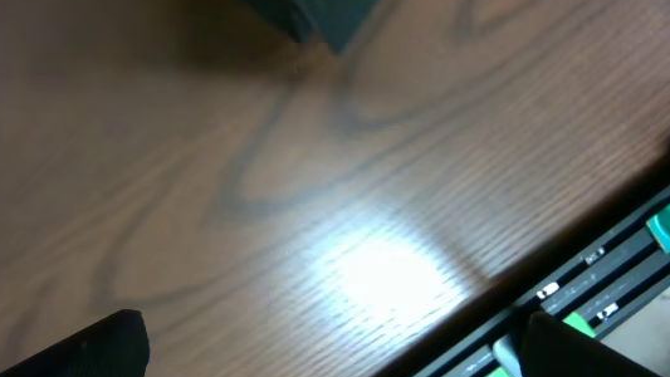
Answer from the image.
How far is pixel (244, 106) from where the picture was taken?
It's 26.2cm away.
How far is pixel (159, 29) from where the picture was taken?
It's 25.2cm away.
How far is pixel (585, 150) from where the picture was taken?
It's 27.9cm away.
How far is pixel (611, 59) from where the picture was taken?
It's 27.0cm away.
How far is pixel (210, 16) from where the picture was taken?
It's 25.2cm away.
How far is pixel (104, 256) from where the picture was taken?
It's 27.3cm away.
